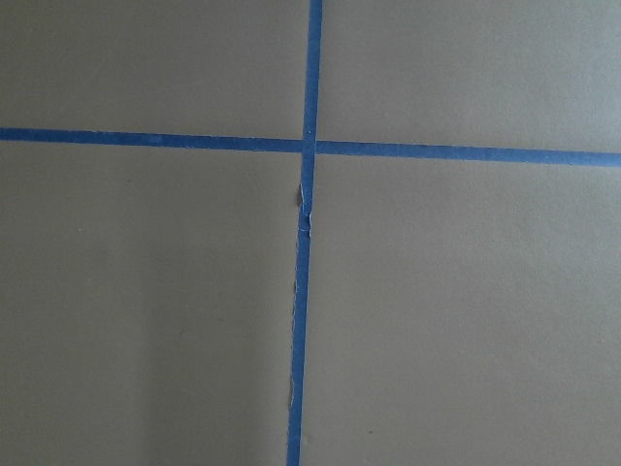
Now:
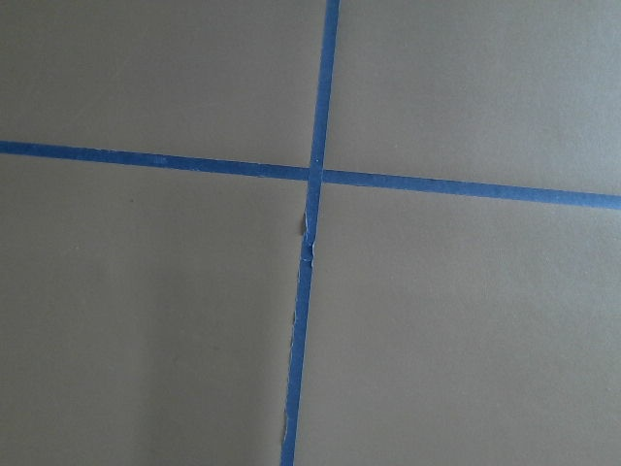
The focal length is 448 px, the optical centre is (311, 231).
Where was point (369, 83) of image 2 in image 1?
[357, 52]
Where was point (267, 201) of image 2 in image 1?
[262, 174]
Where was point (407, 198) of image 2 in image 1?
[399, 165]
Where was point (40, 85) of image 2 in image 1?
[32, 71]
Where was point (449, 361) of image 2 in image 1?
[447, 321]
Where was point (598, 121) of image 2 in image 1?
[584, 80]
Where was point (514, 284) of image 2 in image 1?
[507, 244]
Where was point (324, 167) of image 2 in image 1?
[317, 138]
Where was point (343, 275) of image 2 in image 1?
[340, 243]
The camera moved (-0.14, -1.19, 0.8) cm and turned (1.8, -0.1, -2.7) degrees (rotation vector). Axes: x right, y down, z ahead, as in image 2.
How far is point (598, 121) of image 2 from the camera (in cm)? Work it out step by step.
Same point in image 1: (584, 80)
Lens distortion: small
Corrected for the turn = (584, 80) rotated by (-1.8, 0.1, 2.7) degrees = (589, 108)
Disparity in y = 108 - 121 = -13 px
Pixels from centre = 108 - 231 = -123 px
Depth = (focal length · move down - pixels from centre · move ahead) / disparity = (448 · (-1.19) - (-123) · 0.8) / (-13) = (-533.12 - (-98.4)) / (-13) = -434.72 / (-13) = 33.4 cm
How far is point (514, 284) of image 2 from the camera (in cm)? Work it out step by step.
Same point in image 1: (507, 244)
Lens distortion: small
Corrected for the turn = (507, 244) rotated by (-1.8, 0.1, 2.7) degrees = (507, 267)
Disparity in y = 267 - 284 = -17 px
Pixels from centre = 267 - 231 = 36 px
Depth = (focal length · move down - pixels from centre · move ahead) / disparity = (448 · (-1.19) - 36 · 0.8) / (-17) = (-533.12 - 28.8) / (-17) = -561.92 / (-17) = 33.1 cm
